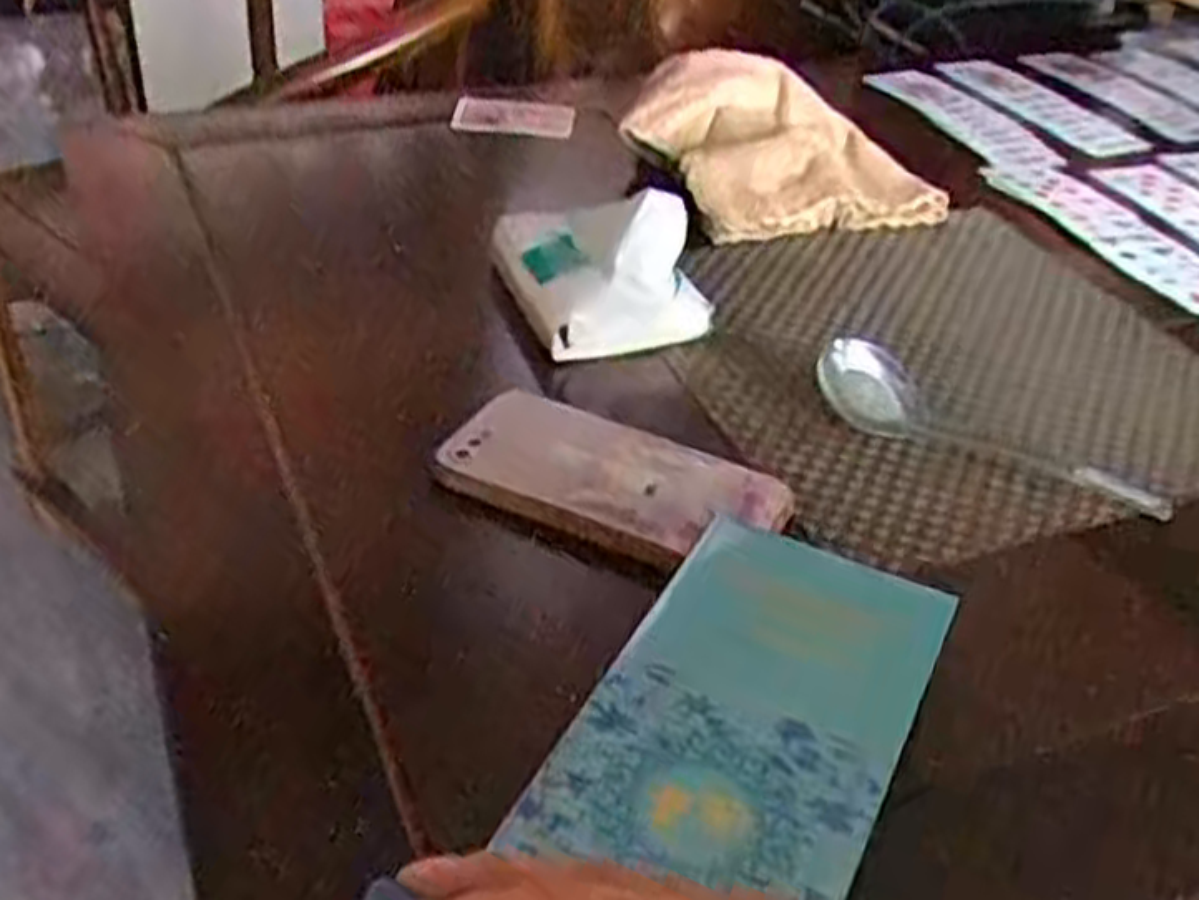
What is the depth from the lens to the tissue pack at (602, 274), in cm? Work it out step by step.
Edges: (491, 255), (688, 219)
True size across the line of sight ≈ 10.9 cm
Size in the image = √((688 − 491)² + (255 − 219)²) = 200 px
Focal length ≈ 1230 px
Distance = focal length × true size / size in the image = 1230 × 10.9 / 200 = 67.0 cm
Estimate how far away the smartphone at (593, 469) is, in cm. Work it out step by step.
Edges: (464, 422), (777, 531)
True size across the line of sight ≈ 14.7 cm
Size in the image = √((777 − 464)² + (531 − 422)²) = 331 px
Distance = focal length × true size / size in the image = 1230 × 14.7 / 331 = 54.6 cm
